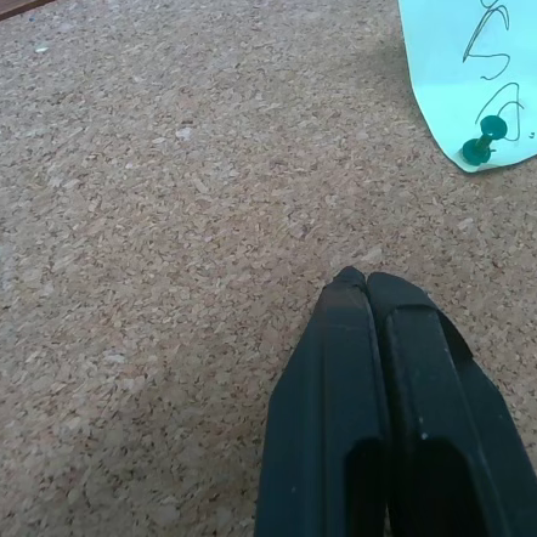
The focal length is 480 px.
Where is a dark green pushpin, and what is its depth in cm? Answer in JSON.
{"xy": [476, 151], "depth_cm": 12.5}
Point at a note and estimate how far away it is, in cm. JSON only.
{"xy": [479, 13], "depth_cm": 13.1}
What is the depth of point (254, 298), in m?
0.103
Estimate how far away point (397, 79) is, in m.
0.144
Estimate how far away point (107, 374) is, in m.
0.093
